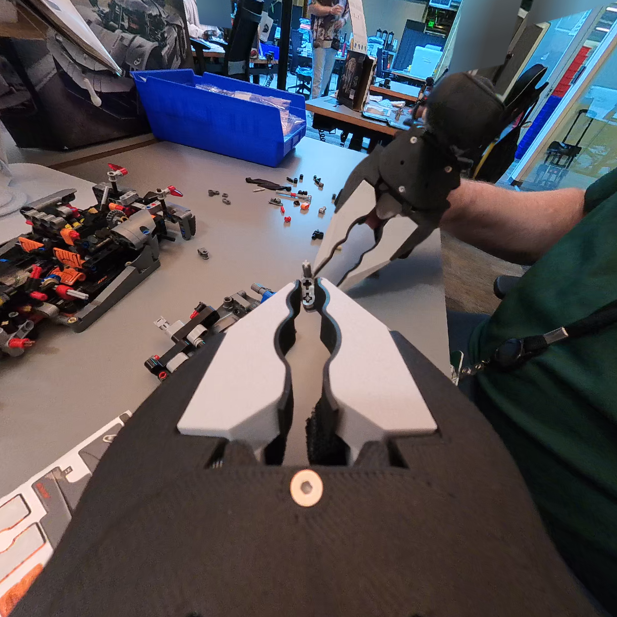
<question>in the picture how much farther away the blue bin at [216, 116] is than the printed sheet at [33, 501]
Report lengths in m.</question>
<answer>Around 0.346 m.</answer>
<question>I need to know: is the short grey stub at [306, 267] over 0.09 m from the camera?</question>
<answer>Yep.</answer>
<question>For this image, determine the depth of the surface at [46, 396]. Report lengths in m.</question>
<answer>Around 0.174 m.</answer>
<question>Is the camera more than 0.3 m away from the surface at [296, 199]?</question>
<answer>Yep.</answer>
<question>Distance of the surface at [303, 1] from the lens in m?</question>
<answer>Around 4.974 m.</answer>
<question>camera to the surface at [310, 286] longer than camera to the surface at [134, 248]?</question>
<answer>Nope.</answer>
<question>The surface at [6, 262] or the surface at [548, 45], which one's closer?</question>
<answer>The surface at [6, 262].</answer>
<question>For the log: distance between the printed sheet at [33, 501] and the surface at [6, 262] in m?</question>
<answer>Around 0.189 m.</answer>
